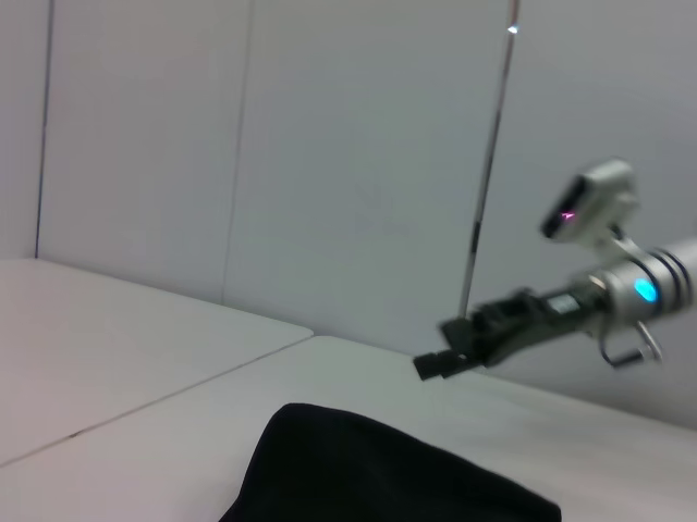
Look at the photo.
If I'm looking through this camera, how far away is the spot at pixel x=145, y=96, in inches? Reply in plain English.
About 41.0 inches from the camera.
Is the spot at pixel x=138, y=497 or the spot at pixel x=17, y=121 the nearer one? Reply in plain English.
The closer one is the spot at pixel x=138, y=497.
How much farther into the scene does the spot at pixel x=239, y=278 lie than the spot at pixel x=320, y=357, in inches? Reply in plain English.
About 6.7 inches.
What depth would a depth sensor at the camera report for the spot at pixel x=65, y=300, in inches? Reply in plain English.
About 36.6 inches.
